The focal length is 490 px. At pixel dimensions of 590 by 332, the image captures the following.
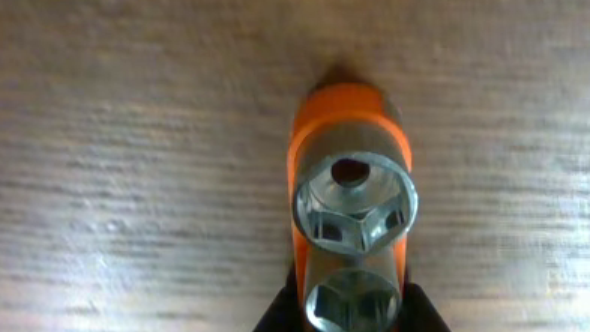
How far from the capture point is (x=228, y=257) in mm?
96

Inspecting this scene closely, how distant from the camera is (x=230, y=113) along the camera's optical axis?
0.265 ft

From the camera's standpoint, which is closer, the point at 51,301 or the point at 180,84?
the point at 180,84

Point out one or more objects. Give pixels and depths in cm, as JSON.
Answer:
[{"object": "orange socket rail", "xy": [343, 99], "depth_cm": 7.2}]

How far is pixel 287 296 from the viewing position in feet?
0.286

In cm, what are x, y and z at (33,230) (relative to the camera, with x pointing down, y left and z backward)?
(1.2, 4.7, -9.6)

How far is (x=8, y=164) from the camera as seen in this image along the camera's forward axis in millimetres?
89

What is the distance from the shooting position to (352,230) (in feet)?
0.229

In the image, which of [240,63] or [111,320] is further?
[111,320]

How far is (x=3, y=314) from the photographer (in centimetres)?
10.7

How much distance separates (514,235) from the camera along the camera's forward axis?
89mm

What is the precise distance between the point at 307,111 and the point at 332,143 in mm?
11

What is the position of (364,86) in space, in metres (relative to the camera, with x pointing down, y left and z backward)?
(-0.013, -0.011, -0.075)

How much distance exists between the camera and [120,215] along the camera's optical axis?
0.304ft

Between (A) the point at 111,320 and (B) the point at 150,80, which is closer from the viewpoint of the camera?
(B) the point at 150,80

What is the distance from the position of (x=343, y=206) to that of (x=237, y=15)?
0.105 feet

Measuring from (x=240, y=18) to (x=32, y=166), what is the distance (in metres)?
0.045
